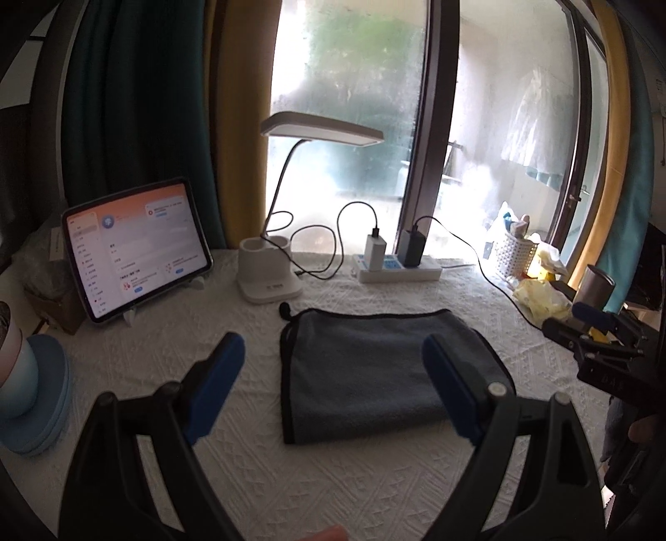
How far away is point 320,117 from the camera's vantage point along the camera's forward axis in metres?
0.21

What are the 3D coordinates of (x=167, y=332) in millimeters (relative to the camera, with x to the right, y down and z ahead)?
(-226, 87, 295)

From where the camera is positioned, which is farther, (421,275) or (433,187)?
(433,187)

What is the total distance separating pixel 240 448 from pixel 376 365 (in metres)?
0.19

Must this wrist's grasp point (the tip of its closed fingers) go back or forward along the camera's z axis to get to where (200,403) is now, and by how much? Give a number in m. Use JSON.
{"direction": "back", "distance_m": 0.064}

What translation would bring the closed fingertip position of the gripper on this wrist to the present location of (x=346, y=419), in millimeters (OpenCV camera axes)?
(15, 109, 85)

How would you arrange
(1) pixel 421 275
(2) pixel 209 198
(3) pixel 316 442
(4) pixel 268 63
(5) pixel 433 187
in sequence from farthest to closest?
(5) pixel 433 187 > (1) pixel 421 275 > (2) pixel 209 198 > (4) pixel 268 63 > (3) pixel 316 442

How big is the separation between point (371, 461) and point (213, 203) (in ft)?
1.52

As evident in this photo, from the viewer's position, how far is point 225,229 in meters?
0.47

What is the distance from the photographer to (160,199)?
1.134 feet

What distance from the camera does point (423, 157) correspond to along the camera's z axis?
22.35 inches

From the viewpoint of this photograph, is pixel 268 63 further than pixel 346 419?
Yes

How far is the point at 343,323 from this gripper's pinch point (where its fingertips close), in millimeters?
233

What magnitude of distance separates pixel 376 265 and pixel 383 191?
273 mm

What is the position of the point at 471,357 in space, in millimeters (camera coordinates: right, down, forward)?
(200, 126, 310)

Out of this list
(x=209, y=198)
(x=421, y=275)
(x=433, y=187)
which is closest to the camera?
(x=209, y=198)

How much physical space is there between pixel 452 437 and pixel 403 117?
664 millimetres

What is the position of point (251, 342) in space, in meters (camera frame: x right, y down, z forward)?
(-0.104, 0.095, 0.314)

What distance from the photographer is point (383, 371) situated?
0.29m

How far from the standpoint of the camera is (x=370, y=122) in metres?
0.55

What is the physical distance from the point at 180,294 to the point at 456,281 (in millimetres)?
550

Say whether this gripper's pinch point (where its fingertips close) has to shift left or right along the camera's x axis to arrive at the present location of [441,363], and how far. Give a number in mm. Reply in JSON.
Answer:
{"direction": "right", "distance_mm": 43}

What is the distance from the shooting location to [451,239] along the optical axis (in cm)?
73.1

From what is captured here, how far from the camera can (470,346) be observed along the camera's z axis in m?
0.33

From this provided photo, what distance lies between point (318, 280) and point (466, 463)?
382mm

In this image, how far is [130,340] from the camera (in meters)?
0.26

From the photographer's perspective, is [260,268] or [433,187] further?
[433,187]
